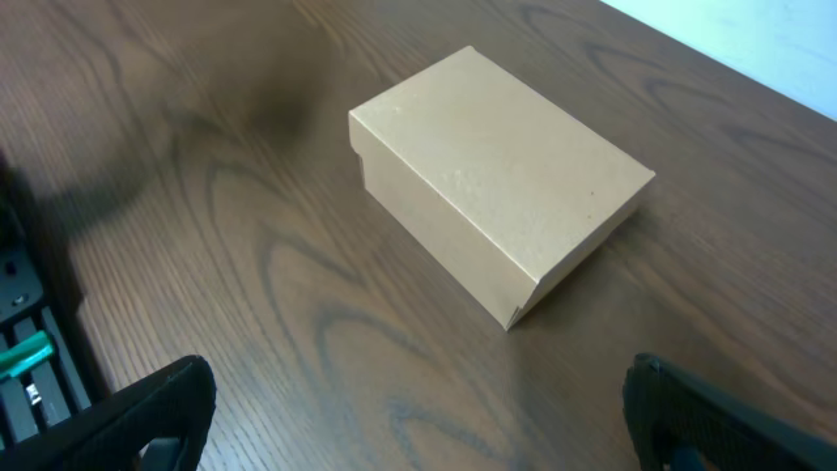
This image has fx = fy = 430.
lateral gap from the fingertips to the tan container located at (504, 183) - 6.1cm to the right
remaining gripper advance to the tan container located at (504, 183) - 21.2cm
